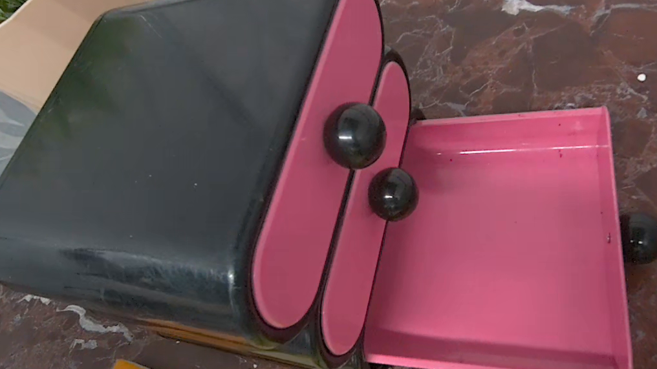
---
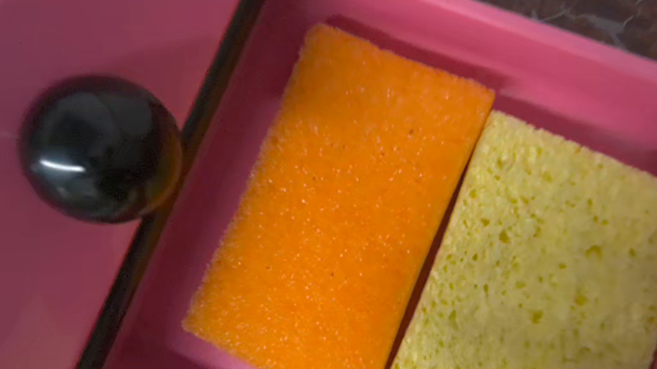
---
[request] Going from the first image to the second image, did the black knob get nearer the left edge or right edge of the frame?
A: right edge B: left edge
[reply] B: left edge
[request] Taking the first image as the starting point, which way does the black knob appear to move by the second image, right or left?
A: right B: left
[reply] B: left
